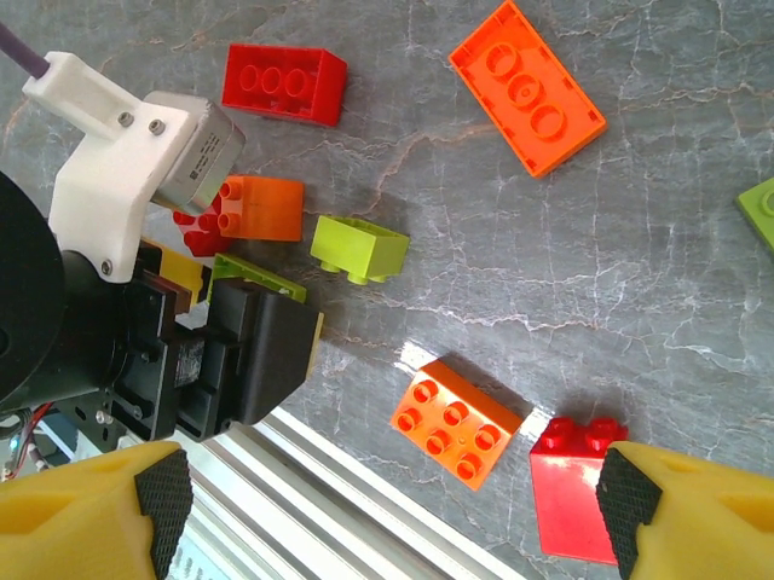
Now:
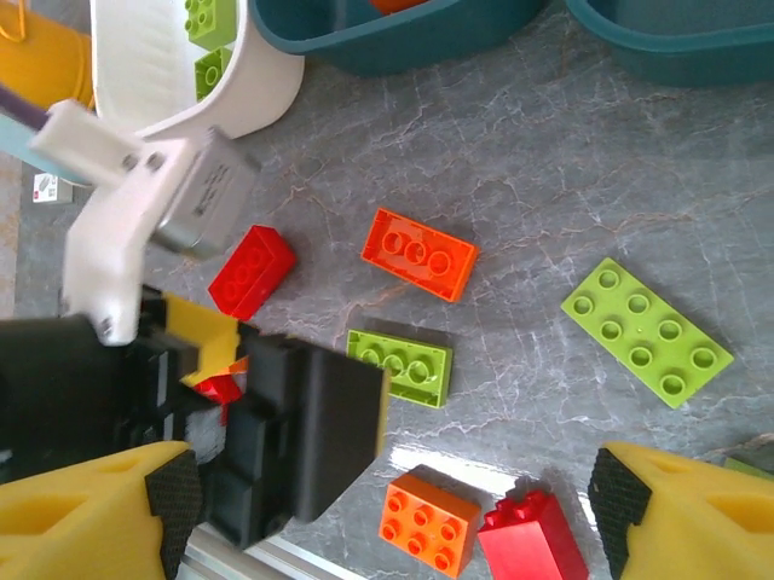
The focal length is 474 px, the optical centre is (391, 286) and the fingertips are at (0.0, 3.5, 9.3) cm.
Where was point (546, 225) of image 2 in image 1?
[752, 75]
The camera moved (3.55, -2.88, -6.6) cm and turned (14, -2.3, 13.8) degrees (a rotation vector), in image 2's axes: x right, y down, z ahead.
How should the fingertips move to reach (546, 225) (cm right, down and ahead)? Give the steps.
Same point in image 1: (752, 75)
Lens distortion: small
Corrected for the turn = (752, 75) rotated by (-14, 2.3, -13.8) degrees = (703, 123)
Parallax in x = 703 - 546 = 157 px
Pixels from centre = 703 - 391 = 312 px
Depth = (focal length · move right - pixels from centre · move ahead) / parallax = (474 · 3.55 - 312 · (-6.6)) / 157 = (1682.7 - (-2059.2)) / 157 = 3741.9 / 157 = 23.8 cm
Right of the camera = (x - centre x) · depth / focal length = (546 - 391) · 23.8 / 474 = 7.8 cm
Down from the camera = (y - centre y) · depth / focal length = (225 - 286) · 23.8 / 474 = -3.1 cm
From the fingertips = (right, down, depth) - fingertips = (7.8, -3.1, 23.8) - (0.0, 3.5, 9.3) = (7.8, -6.6, 14.5) cm
Between the fingers? no
